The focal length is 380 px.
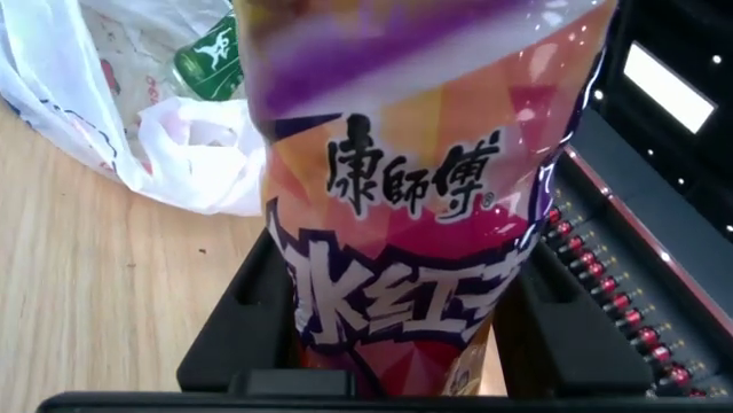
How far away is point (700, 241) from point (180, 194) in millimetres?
2216

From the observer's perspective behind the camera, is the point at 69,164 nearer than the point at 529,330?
No

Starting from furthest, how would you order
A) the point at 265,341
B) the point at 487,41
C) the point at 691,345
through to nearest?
the point at 691,345 > the point at 265,341 > the point at 487,41

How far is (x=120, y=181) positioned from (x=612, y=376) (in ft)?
0.981

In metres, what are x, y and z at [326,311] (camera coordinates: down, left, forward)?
(0.021, 0.008, 0.074)

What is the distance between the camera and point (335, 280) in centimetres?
6.9

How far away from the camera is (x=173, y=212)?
0.298m

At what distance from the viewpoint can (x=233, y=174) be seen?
0.299 metres

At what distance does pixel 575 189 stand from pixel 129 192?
215.3cm

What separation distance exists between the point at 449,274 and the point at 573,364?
26mm

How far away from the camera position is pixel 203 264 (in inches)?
11.56

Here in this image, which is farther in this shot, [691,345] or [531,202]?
[691,345]

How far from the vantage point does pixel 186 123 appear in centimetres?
33.2

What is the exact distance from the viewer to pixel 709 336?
5.091ft

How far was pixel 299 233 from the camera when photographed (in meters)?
0.067

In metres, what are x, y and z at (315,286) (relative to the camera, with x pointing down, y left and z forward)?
(0.015, 0.009, 0.072)

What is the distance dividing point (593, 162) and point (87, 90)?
7.487 feet

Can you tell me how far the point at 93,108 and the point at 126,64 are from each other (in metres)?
0.154

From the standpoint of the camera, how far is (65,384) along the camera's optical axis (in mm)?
172

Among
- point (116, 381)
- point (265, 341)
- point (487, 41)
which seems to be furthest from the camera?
point (116, 381)

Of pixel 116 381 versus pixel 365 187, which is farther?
pixel 116 381

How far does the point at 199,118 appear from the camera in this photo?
34.1 centimetres

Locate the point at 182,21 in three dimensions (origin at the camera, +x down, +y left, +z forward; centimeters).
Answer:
(-21.9, 21.5, 43.8)
